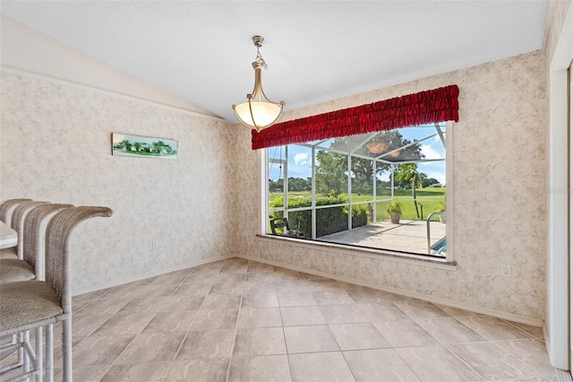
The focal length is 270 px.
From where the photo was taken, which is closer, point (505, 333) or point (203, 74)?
point (505, 333)

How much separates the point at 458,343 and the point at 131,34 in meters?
3.94

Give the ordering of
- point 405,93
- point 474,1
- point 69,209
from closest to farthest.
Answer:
point 69,209 < point 474,1 < point 405,93

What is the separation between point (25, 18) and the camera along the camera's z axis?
8.62 feet

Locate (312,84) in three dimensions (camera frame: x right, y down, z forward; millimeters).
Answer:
(309, -1286, 3266)

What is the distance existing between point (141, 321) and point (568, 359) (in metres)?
3.20

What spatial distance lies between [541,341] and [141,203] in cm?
429

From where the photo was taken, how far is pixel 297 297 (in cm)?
294

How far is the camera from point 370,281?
3.21m

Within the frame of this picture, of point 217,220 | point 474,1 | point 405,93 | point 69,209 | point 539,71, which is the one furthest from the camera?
point 217,220

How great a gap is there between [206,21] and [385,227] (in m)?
3.15

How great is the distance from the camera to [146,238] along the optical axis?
3.66 m

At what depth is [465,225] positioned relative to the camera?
260 cm

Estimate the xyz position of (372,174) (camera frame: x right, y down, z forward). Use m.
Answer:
(1.22, -0.24, 3.84)

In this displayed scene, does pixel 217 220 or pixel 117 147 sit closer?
pixel 117 147

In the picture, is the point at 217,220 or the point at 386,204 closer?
the point at 386,204

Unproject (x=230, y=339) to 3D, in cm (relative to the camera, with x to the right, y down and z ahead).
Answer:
(-44, 117, 213)

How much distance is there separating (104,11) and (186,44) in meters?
0.70

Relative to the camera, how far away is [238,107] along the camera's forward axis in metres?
2.27

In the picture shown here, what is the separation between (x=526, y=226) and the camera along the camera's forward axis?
230 cm

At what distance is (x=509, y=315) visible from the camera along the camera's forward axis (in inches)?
93.3

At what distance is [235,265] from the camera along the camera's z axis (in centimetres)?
416

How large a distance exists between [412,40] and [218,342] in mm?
2980
